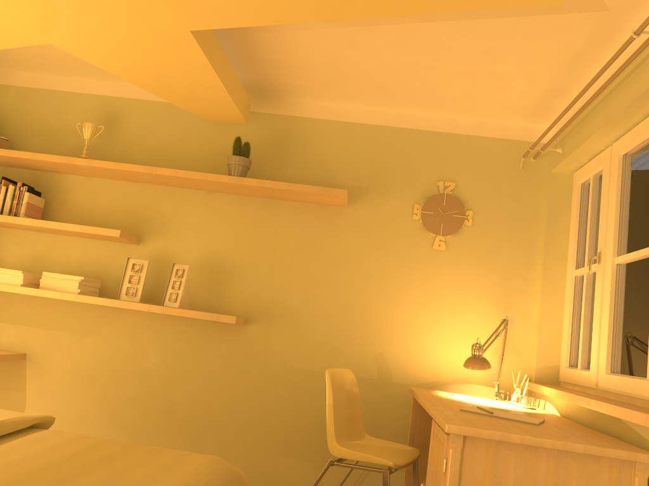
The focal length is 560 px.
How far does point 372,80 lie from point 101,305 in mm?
2149

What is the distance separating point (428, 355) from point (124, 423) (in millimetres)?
1864

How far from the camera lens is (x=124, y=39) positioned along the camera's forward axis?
2.59 meters

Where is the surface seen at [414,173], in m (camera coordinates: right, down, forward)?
(0.56, -0.43, 3.52)

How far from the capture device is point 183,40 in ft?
8.28

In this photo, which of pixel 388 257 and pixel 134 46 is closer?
pixel 134 46

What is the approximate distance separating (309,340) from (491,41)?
192 cm

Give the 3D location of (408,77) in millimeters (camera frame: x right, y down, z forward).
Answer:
(464, -916, 3106)

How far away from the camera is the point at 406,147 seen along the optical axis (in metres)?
3.55

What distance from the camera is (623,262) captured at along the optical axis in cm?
262

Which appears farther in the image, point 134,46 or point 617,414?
point 134,46

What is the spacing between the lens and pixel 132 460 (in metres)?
1.97

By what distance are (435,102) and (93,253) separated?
7.64 feet

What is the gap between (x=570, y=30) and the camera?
8.08ft

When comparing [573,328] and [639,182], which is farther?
[573,328]

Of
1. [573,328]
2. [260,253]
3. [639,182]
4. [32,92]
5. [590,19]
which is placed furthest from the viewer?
[32,92]

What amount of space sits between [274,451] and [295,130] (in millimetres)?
1982

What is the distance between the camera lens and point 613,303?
2.65 metres

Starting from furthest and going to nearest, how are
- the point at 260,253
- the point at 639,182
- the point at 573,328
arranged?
the point at 260,253 > the point at 573,328 > the point at 639,182

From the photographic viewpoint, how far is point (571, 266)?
3.22 meters

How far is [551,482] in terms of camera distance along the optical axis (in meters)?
1.83

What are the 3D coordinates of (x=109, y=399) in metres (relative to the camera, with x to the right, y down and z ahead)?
(-1.30, 0.95, 3.41)

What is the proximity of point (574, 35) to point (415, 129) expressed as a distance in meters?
1.22
